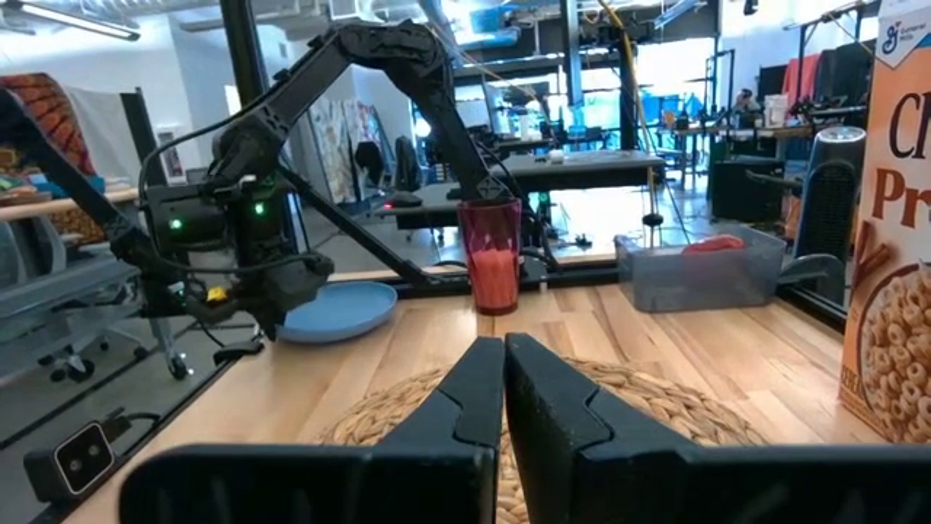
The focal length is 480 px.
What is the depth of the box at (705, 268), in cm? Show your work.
True size ≈ 17.7 cm
Opposite edges: (633, 273), (781, 263)
Size in pixels = √((781 − 633)² + (273 − 263)²) = 148 px
Depth = focal length × true size / size in pixels = 480 × 17.7 / 148 = 57.4 cm
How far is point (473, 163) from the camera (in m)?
0.677
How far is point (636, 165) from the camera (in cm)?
120.0
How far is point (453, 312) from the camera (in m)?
0.701
